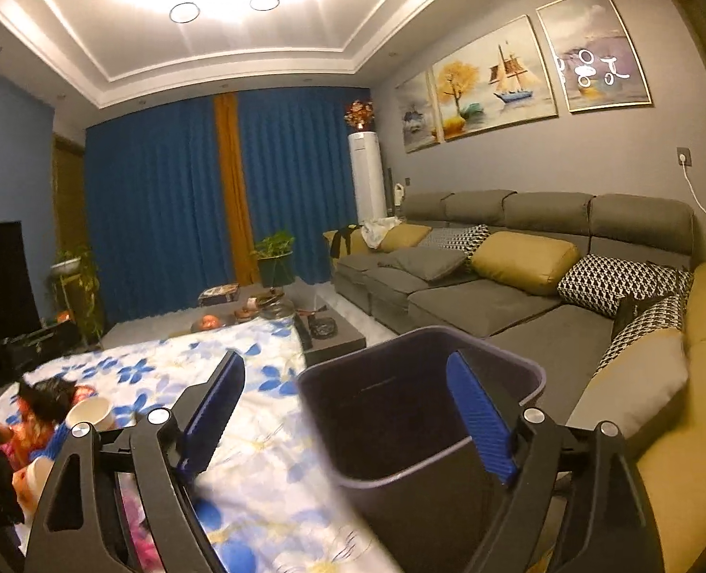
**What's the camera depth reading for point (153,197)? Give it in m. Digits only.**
2.59

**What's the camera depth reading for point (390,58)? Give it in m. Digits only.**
2.39

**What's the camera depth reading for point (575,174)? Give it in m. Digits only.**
1.30

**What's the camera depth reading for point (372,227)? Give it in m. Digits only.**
2.74

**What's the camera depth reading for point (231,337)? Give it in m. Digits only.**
0.60

